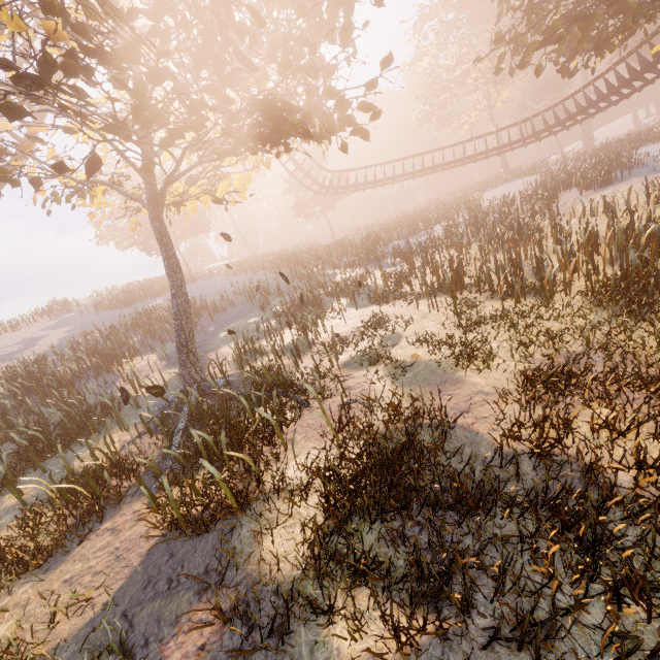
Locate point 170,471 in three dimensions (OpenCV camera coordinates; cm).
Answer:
(-343, 306, 711)

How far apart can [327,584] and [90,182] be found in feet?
34.7

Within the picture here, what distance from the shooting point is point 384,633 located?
3.31 m

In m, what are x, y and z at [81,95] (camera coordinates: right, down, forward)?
(-4.69, -4.44, 6.24)

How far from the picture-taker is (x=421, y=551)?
3.95 m

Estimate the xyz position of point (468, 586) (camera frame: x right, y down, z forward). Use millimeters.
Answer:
(1400, 2586, 3330)

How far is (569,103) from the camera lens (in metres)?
48.1

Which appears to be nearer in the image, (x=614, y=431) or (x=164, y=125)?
(x=614, y=431)

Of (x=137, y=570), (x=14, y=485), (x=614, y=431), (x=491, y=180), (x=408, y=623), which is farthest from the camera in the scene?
(x=491, y=180)

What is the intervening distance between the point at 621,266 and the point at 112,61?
11.4 meters

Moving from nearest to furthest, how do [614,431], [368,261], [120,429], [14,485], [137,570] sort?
[614,431] → [137,570] → [14,485] → [120,429] → [368,261]

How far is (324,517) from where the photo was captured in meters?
4.59

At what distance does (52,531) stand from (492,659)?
766cm

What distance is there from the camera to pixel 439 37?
41125 mm

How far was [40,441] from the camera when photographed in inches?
380

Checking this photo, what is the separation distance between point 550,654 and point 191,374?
360 inches

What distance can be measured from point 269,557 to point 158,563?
1890 mm

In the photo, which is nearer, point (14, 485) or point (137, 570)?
point (137, 570)

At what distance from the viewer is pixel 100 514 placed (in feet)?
20.6

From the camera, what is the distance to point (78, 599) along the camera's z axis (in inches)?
189

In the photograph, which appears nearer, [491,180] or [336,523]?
[336,523]

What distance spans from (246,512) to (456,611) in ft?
11.1

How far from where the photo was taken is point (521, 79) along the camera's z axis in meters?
45.0
